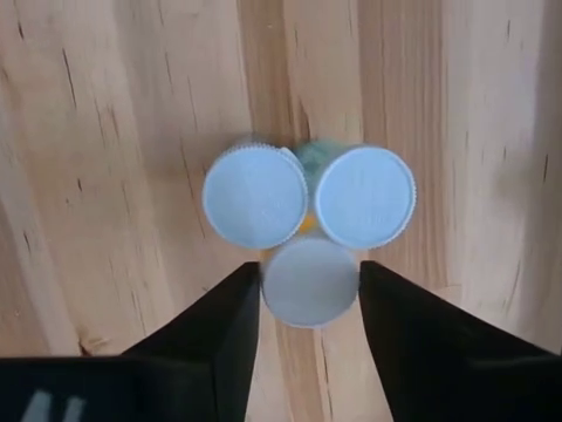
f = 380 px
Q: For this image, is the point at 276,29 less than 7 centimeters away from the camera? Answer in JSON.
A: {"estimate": false}
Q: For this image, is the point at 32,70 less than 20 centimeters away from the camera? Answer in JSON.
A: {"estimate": true}
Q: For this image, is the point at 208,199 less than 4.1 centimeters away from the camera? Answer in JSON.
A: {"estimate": false}
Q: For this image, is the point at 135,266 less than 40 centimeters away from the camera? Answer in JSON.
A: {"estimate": true}
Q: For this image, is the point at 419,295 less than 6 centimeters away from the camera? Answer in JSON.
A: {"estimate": false}
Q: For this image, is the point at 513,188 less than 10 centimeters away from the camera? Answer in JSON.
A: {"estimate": false}
